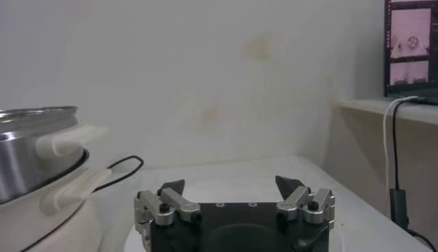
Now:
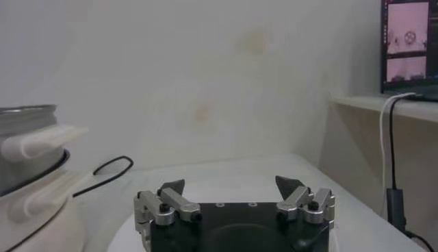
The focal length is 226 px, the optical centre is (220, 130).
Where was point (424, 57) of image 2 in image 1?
[427, 62]
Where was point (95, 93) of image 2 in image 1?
[106, 95]
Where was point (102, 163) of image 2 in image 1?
[113, 162]
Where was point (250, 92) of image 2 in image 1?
[257, 95]
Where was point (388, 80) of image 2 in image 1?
[391, 84]
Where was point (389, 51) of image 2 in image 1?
[392, 56]
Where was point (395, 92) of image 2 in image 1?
[398, 96]
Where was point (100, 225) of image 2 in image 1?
[114, 222]
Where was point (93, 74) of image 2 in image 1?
[105, 76]
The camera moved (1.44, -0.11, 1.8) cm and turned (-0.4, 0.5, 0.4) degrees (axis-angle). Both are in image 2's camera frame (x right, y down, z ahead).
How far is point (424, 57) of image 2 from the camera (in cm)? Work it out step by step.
Same point in image 1: (427, 62)
Lens distortion: small
Without the rotation = (427, 62) rotated by (0.4, -0.5, -0.4) degrees = (423, 59)
Shift in y = 59 − 57 = 2 px, too small to triangulate
Depth ≈ 59.5 cm
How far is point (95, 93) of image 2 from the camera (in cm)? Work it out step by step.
Same point in image 1: (106, 95)
Lens distortion: small
Without the rotation = (106, 95) rotated by (0.4, -0.5, -0.4) degrees = (103, 94)
Shift in x = 103 − 95 = 8 px, too small to triangulate
Depth ≈ 59.3 cm
